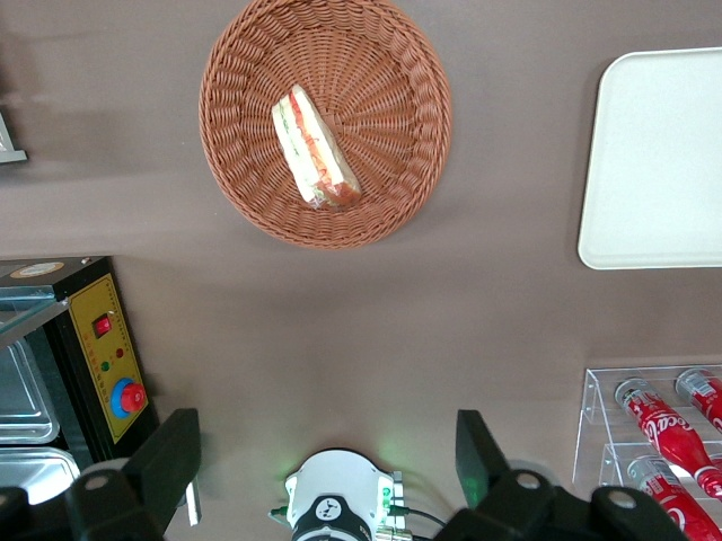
What is the forward (approach-axis) distance from the jaw tips to the sandwich?
Around 0.345 m
What planar nudge makes the fingers point straight at the sandwich?
0.041 m to the left, 0.137 m up
